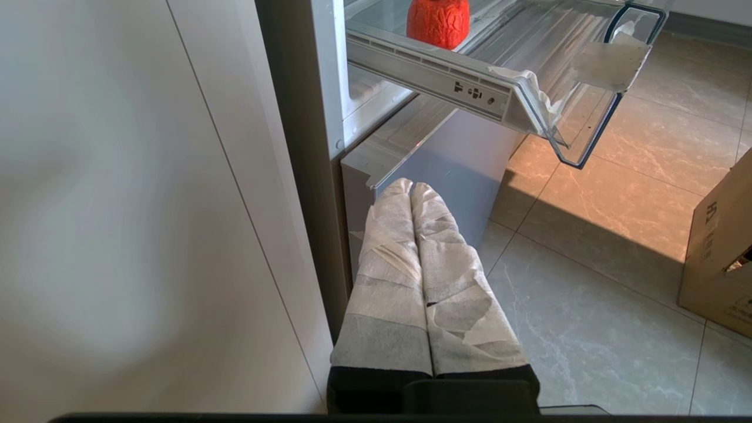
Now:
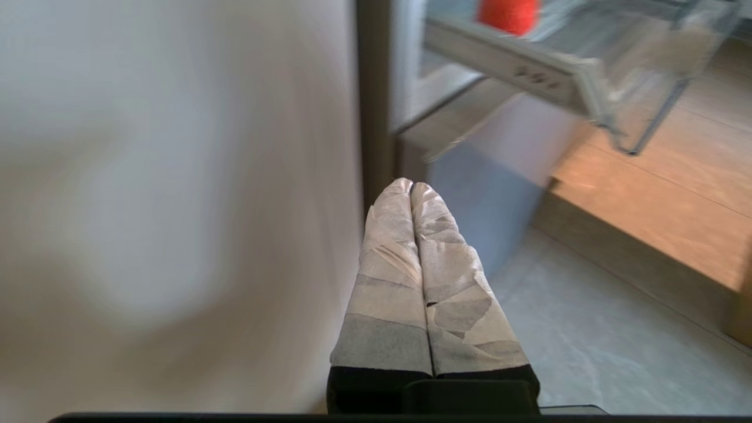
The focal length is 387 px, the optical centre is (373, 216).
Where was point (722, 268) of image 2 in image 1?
[671, 242]
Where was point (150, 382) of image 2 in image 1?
out of view
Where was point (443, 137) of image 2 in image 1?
[386, 158]
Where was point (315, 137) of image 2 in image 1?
[242, 176]
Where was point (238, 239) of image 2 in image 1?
[167, 299]
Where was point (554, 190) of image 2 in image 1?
[511, 183]
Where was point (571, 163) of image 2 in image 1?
[524, 153]
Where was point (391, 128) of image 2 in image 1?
[331, 154]
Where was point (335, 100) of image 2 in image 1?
[260, 134]
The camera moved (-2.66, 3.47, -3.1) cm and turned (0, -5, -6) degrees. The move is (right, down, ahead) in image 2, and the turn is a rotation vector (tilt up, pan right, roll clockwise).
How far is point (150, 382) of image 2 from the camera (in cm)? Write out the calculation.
Match in image 1: out of view, so can't triangulate
Depth by eye ≈ 42.8 cm
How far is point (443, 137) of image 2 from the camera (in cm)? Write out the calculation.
Match in image 1: (386, 158)
Lens distortion: small
Without the rotation = (386, 158) rotated by (0, 5, 6) degrees = (426, 161)
Shift in y = 161 - 137 = 24 px
Pixels from centre = 161 - 216 = -55 px
Depth = (focal length · move down - pixels from centre · move ahead) / shift = (387 · 3.47 - (-55) · (-3.1)) / 24 = (1342.89 - 170.5) / 24 = 1172.39 / 24 = 48.8 cm
